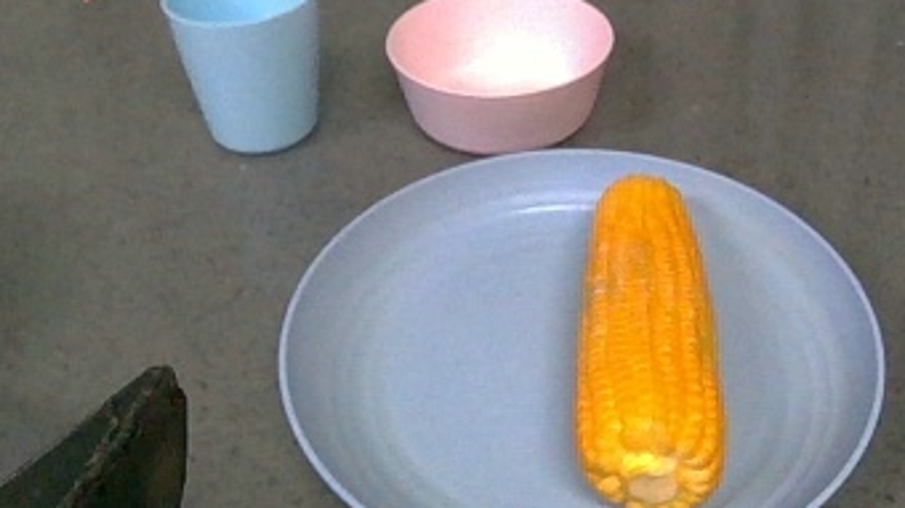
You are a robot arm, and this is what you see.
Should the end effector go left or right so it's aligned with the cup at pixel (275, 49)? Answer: left
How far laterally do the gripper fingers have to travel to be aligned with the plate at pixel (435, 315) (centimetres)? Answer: left 4.9
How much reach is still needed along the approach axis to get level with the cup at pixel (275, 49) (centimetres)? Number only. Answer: 39.2
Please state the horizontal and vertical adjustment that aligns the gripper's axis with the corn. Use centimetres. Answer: right 2.8; down 16.9
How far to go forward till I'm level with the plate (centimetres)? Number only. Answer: 26.8
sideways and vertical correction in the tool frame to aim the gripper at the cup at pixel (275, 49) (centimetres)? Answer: left 13.4; down 14.3
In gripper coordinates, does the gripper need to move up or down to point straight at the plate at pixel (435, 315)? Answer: down
